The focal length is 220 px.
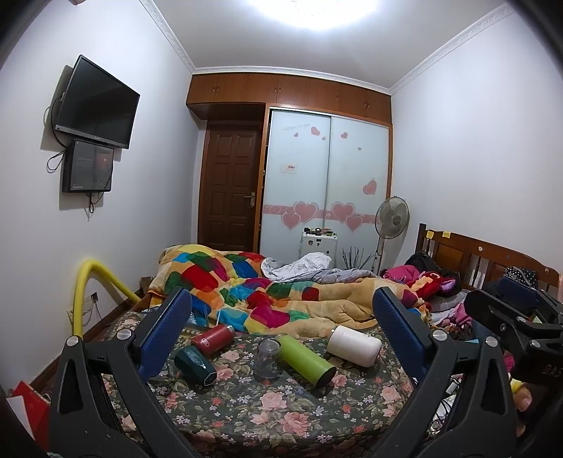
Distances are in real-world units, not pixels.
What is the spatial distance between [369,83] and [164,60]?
7.924 feet

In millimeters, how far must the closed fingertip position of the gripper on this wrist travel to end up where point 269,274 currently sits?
1170

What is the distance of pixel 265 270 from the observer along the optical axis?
1.300 meters

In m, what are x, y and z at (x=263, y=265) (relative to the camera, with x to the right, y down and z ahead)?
(-0.115, 0.239, 1.329)

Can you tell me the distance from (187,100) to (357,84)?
7.011 ft

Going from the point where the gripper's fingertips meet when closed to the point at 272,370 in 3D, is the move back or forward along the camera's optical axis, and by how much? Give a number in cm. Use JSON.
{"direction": "forward", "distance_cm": 29.4}

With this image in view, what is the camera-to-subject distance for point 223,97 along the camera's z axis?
2189 millimetres

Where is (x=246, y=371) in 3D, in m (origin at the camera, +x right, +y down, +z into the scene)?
(-0.087, 0.353, 0.439)

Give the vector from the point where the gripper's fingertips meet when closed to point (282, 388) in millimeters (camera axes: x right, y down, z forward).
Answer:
(2, 332, 261)

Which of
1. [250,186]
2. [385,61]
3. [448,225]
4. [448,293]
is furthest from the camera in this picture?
[250,186]

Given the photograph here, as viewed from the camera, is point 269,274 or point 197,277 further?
point 269,274

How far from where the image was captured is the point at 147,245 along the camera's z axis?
1.796 metres

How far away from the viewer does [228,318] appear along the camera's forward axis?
0.778 metres

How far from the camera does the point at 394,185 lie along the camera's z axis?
7.533 feet

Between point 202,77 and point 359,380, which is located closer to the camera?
point 359,380

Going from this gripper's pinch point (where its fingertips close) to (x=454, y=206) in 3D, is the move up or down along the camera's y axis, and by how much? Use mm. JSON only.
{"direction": "up", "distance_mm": 191}

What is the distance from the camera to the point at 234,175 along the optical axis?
294.5 cm

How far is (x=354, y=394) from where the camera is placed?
0.365 metres

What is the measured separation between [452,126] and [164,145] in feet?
8.872

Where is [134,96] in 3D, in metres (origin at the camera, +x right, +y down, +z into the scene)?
(-1.083, -0.959, 1.089)

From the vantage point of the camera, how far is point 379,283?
36.19 inches

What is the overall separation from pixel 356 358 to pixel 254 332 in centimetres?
40.9

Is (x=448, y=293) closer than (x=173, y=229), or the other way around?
(x=448, y=293)

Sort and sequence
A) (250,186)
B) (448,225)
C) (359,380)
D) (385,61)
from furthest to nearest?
(250,186)
(385,61)
(448,225)
(359,380)

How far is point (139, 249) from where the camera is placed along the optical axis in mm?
1639

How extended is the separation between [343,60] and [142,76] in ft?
6.600

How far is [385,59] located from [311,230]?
6.814 feet
